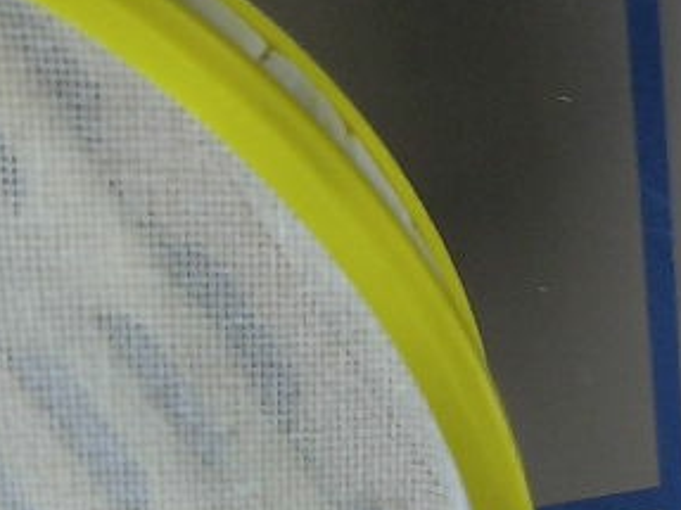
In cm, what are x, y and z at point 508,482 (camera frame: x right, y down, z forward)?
(2.1, 2.9, 13.8)

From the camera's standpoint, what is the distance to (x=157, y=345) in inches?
6.58

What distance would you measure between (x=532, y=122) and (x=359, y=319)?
0.188 meters

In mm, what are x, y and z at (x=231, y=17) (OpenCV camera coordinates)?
(-13, -28, 130)

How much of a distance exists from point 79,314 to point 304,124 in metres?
0.064

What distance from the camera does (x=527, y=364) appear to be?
0.358m

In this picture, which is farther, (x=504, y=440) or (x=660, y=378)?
(x=660, y=378)

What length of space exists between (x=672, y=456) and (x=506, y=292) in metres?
0.086

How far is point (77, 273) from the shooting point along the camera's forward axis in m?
0.167

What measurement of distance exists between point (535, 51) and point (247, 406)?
19.2 centimetres

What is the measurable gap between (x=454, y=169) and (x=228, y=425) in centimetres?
18.3

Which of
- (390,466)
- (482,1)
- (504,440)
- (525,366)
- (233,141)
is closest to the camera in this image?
(233,141)

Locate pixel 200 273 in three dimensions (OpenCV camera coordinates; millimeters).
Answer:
(-20, 3, 159)

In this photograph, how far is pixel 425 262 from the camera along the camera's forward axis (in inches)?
5.37

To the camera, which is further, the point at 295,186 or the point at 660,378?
the point at 660,378

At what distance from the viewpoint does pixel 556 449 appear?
0.369 m

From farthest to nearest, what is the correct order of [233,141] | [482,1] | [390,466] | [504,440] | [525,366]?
[525,366] → [482,1] → [390,466] → [504,440] → [233,141]

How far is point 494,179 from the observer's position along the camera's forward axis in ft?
1.104

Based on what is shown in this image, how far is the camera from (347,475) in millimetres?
163

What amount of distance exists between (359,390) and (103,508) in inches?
1.95

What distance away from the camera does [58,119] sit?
0.159m

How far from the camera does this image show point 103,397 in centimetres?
17.3
